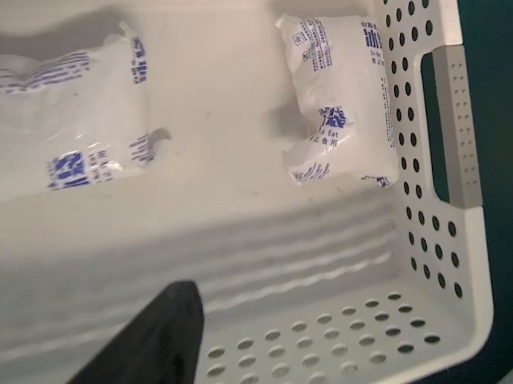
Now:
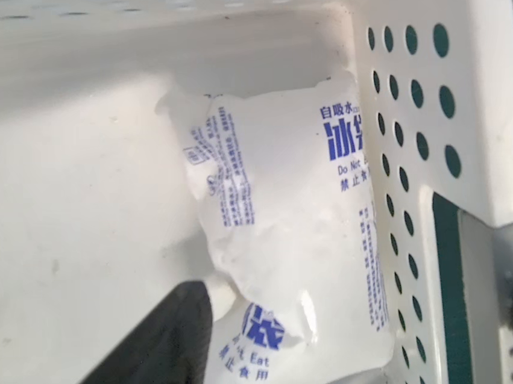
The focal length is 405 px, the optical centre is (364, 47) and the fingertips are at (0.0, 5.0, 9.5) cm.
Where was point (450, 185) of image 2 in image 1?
[428, 42]
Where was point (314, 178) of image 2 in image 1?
[359, 51]
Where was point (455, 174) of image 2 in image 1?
[430, 33]
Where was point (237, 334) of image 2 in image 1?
[320, 125]
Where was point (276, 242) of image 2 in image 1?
[343, 74]
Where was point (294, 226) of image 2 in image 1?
[351, 69]
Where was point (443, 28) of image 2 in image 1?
out of view
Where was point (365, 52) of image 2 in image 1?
[380, 7]
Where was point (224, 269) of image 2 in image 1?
[311, 104]
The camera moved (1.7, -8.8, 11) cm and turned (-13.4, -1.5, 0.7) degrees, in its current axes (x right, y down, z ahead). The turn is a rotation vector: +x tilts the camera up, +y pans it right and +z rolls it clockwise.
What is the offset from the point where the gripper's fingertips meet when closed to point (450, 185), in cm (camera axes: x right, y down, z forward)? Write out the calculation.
Match in image 1: (428, 42)
Lens distortion: small
Corrected for the turn = (428, 42) rotated by (13.4, 1.5, -0.7) degrees = (440, -56)
Parallax in y = -56 - 185 = -241 px
Pixels from centre = -56 - 47 = -103 px
Depth = (focal length · move down - pixels from centre · move ahead) / parallax = (405 · (-8.8) - (-103) · 11) / (-241) = (-3564 - (-1133)) / (-241) = -2431 / (-241) = 10.1 cm
Right of the camera ≈ 2.2 cm
Down from the camera ≈ 3.2 cm
From the fingertips = (right, down, depth) - fingertips = (2.2, 3.2, 10.1) - (0.0, 5.0, 9.5) = (2.2, -1.8, 0.6) cm
Is that point where the fingertips would close? maybe
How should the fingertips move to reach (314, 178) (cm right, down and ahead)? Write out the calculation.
Match in image 1: (359, 51)
Lens distortion: small
Corrected for the turn = (359, 51) rotated by (13.4, 1.5, -0.7) degrees = (369, -45)
Parallax in y = -45 - 178 = -223 px
Pixels from centre = -45 - 47 = -92 px
Depth = (focal length · move down - pixels from centre · move ahead) / parallax = (405 · (-8.8) - (-92) · 11) / (-223) = (-3564 - (-1012)) / (-223) = -2552 / (-223) = 11.4 cm
Right of the camera ≈ -1.4 cm
Down from the camera ≈ 3.4 cm
From the fingertips = (right, down, depth) - fingertips = (-1.4, 3.4, 11.4) - (0.0, 5.0, 9.5) = (-1.4, -1.6, 1.9) cm
Is that point where the fingertips would close? no
